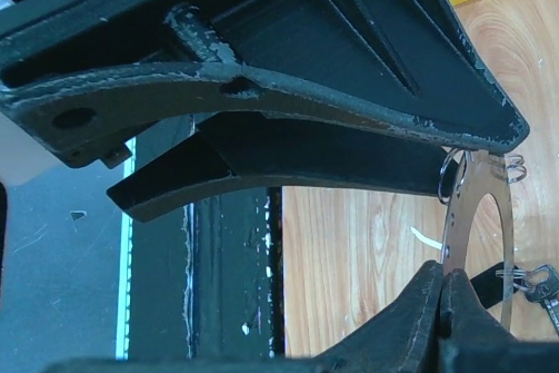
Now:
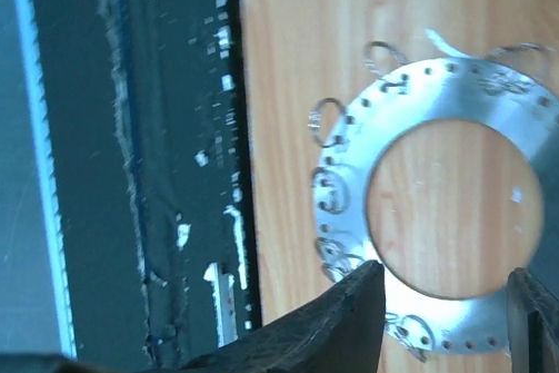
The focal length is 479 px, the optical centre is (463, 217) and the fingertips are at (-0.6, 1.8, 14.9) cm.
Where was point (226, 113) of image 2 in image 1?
[266, 294]
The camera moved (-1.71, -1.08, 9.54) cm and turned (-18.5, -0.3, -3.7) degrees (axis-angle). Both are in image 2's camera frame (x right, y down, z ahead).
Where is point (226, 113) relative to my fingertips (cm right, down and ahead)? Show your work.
In image 1: (266, 294)
Lens distortion: small
With the camera's turn undone = (266, 294) rotated by (18.5, 0.3, 3.7) degrees = (268, 125)
Shift in x = 268 - 226 = 42 px
Pixels from centre = 268 - 463 = -195 px
Depth = (focal length * move right - pixels from centre * move ahead) / shift = (479 * (-1.71) - (-195) * 9.54) / 42 = (-819.09 - (-1860.3)) / 42 = 1041.21 / 42 = 24.8 cm
Right of the camera ~ -12.4 cm
Down from the camera ~ -5.5 cm
From the fingertips = (right, down, depth) - fingertips = (-12.4, -5.5, 24.8) - (-0.6, 1.8, 14.9) = (-11.8, -7.3, 9.9) cm
Between the fingers? no
